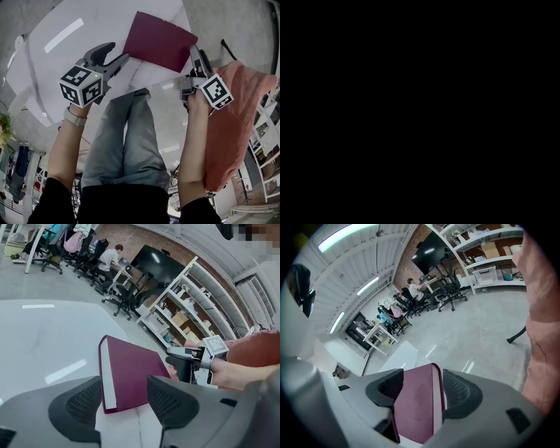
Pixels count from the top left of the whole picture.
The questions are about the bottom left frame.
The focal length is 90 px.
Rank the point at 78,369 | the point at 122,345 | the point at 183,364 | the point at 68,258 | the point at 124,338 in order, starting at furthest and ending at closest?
the point at 68,258, the point at 124,338, the point at 183,364, the point at 122,345, the point at 78,369

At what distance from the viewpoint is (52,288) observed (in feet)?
2.399

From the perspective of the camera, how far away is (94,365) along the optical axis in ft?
0.582

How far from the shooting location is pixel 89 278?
1.816 m

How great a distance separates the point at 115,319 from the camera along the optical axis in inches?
56.57

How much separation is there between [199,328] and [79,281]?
3.271 meters

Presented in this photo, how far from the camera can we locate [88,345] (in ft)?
0.645

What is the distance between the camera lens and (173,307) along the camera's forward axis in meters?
2.334

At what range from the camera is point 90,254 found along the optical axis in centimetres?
154.9

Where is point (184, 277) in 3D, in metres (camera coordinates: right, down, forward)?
(0.984, -1.212, 1.570)

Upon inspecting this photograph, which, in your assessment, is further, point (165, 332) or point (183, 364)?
point (165, 332)

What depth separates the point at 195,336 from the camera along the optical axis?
5.801 feet

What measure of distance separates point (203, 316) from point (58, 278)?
11.304 ft

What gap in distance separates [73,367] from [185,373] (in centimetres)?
31.9

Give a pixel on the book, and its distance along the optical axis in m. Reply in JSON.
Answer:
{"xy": [133, 372], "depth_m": 0.186}

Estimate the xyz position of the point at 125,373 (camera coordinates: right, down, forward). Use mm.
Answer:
(-27, 76, 168)

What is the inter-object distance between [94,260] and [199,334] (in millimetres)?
3320

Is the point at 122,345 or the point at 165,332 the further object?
the point at 165,332
